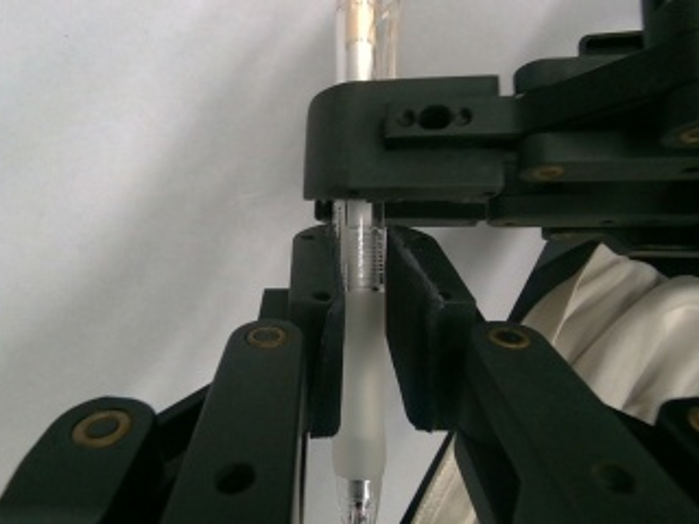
* **pixel [265, 62] depth estimate:** 164 mm
* **closest between pixel [256, 335] and pixel [29, 68]:** pixel [256, 335]
* **pixel [372, 31] ↔ pixel [256, 335] distance:** 65 mm
